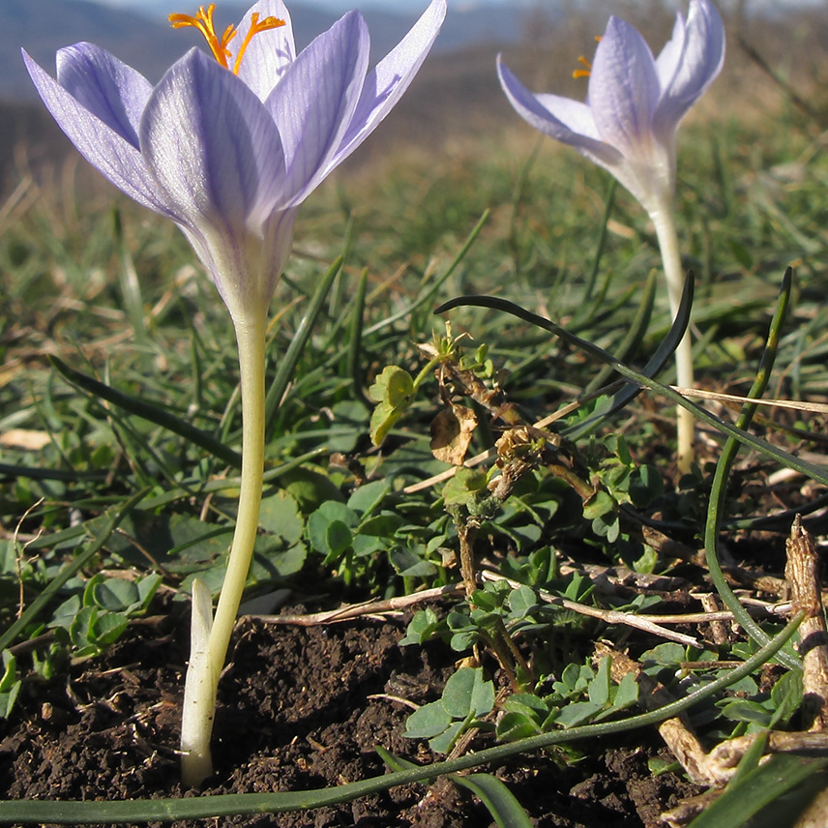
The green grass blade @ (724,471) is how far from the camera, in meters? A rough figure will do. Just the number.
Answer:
0.24
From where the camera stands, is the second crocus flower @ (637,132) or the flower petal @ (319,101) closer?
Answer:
flower petal
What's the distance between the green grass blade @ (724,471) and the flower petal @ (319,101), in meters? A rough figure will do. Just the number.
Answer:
0.10
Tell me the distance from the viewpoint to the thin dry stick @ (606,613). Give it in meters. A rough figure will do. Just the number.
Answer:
0.24
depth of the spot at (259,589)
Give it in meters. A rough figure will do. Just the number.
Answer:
0.28
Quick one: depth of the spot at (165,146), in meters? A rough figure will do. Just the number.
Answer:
0.21
